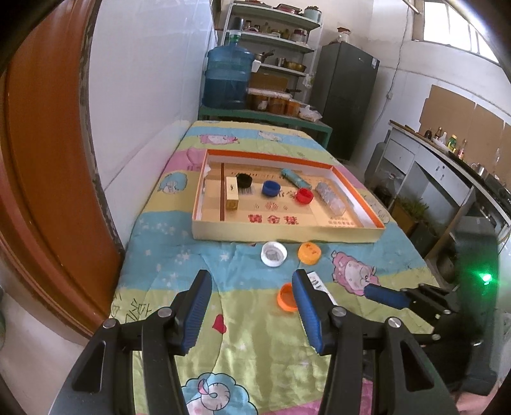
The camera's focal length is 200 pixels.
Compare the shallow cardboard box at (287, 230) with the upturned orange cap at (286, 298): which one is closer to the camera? The upturned orange cap
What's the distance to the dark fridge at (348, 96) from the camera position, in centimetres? 163.3 centimetres
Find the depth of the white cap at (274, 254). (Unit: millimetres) 237 millimetres
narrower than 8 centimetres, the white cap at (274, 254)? Yes
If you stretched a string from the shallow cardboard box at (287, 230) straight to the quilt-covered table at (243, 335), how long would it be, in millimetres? 135 millimetres
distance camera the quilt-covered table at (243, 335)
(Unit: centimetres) 15.8 centimetres
